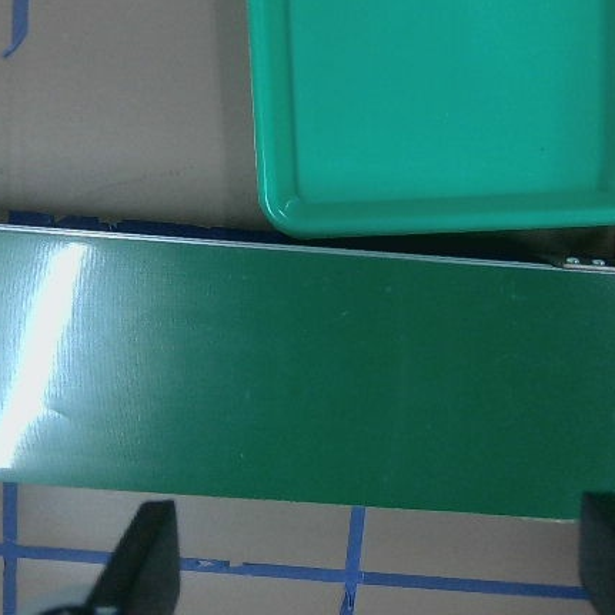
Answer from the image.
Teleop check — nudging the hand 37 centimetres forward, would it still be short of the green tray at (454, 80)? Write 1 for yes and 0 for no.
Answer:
0
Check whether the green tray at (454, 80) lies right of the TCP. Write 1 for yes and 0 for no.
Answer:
1
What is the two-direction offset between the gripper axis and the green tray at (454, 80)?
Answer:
right 6.9 centimetres, up 15.0 centimetres
